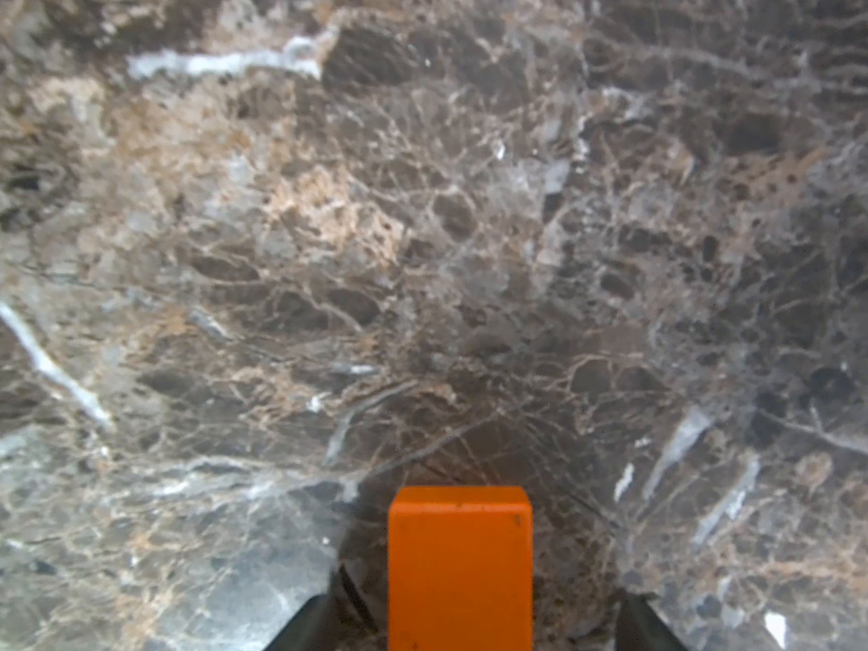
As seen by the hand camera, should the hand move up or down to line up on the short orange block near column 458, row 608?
up

